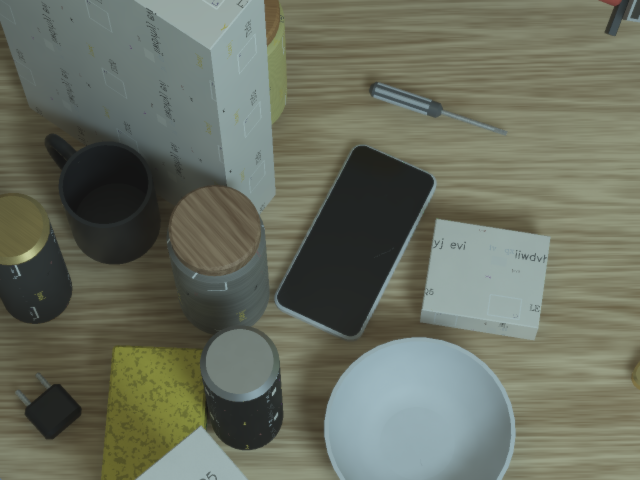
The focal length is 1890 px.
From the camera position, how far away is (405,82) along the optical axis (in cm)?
147.4

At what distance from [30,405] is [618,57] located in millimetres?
529

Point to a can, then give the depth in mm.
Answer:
(31, 262), 1288 mm

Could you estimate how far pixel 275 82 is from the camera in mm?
1396

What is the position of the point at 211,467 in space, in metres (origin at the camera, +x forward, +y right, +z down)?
(1.149, -0.066, 0.138)

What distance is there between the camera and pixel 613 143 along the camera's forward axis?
1455mm

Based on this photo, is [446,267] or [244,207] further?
[446,267]

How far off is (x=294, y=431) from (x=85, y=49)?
1.048ft

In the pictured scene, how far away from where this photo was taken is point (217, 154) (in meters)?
1.27

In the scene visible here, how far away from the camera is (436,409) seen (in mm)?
1374

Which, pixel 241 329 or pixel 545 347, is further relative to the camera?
pixel 545 347

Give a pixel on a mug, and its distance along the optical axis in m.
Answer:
(107,198), 1.434 m

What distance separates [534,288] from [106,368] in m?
0.32

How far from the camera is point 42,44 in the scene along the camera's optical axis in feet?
4.31

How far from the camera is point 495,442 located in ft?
4.41

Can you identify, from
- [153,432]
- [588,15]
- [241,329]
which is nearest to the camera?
[241,329]

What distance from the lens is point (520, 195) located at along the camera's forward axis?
4.722 feet

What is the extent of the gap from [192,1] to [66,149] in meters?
0.28

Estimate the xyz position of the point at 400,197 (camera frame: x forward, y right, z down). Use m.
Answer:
(1.430, 0.061, -0.032)
